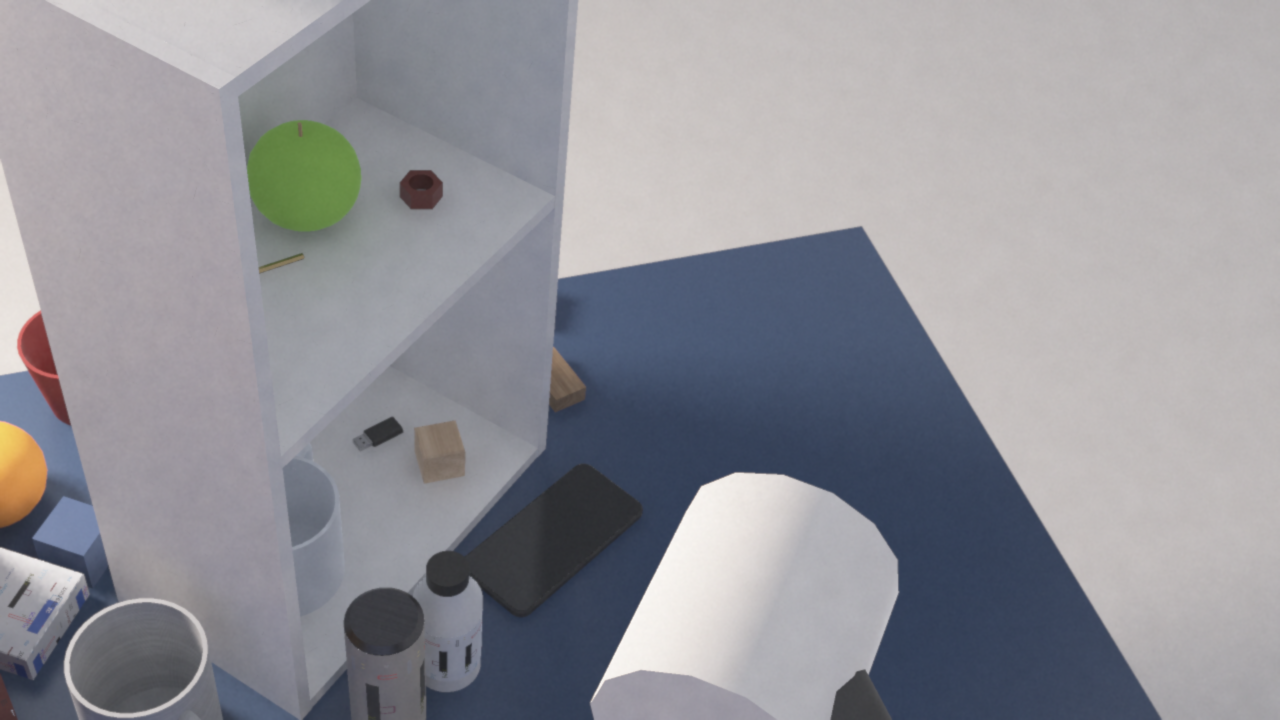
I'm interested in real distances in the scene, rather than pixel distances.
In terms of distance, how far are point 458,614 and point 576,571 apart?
16.0 cm

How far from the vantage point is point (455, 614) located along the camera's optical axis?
1114mm

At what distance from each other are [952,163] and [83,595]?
1.81 metres

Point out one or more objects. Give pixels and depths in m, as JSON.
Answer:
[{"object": "phone", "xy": [552, 539], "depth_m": 1.270}, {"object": "USB stick", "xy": [378, 434], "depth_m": 1.311}]

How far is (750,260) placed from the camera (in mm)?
1519

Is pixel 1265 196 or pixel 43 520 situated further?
pixel 1265 196

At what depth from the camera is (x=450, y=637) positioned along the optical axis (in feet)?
3.69

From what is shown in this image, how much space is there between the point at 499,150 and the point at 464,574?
11.67 inches

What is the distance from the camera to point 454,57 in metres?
1.09

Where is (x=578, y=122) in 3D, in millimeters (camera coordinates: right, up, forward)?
(-102, 393, 2647)

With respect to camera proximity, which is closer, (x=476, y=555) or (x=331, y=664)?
(x=331, y=664)

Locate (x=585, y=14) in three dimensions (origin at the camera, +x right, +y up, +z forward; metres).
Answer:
(-0.097, 0.615, 2.851)

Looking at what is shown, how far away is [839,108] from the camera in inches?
107.68

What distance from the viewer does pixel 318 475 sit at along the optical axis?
119.3cm

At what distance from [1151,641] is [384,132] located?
1.34 meters

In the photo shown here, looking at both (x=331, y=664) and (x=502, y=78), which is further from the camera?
(x=331, y=664)

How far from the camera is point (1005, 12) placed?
2.97 meters

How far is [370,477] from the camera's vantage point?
1291 mm
